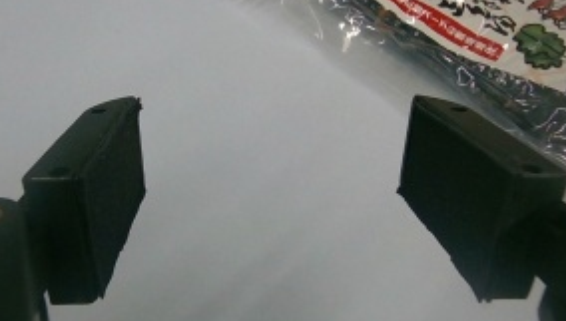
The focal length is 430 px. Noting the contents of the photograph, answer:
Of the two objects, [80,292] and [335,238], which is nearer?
[80,292]

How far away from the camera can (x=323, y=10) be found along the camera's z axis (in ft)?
0.810

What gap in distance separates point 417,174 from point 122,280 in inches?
4.38

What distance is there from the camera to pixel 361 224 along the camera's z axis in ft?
0.624

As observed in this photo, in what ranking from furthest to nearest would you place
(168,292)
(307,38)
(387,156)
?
(307,38)
(387,156)
(168,292)

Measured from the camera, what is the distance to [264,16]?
0.820ft

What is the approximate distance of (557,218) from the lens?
0.263 feet

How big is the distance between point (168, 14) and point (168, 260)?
141mm

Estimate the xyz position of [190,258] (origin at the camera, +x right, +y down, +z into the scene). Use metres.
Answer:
(-0.036, 0.038, 0.166)

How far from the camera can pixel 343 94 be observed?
0.754 feet

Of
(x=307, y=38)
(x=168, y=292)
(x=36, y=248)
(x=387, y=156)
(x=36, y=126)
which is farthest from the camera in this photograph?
(x=307, y=38)

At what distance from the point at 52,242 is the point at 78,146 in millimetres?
18

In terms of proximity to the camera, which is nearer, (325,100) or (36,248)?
(36,248)

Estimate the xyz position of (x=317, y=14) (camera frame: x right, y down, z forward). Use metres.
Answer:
(0.019, -0.083, 0.247)

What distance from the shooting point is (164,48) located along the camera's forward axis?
0.222 metres

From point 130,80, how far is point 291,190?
9.5cm

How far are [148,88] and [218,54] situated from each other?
4.3 centimetres

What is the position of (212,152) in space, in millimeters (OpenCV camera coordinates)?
(-32, -4, 194)

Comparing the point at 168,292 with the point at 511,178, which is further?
the point at 168,292

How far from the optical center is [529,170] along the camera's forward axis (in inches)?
3.16

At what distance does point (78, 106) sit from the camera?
192mm

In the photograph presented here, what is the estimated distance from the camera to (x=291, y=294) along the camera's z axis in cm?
16.7

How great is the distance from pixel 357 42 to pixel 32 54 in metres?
0.171
